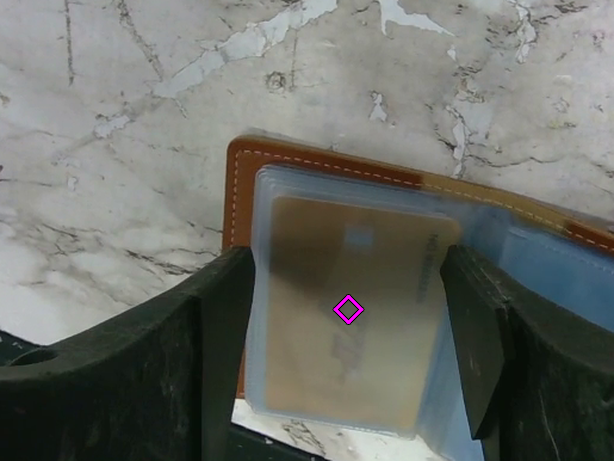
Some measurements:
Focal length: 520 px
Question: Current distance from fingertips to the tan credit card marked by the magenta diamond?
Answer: 2.3 cm

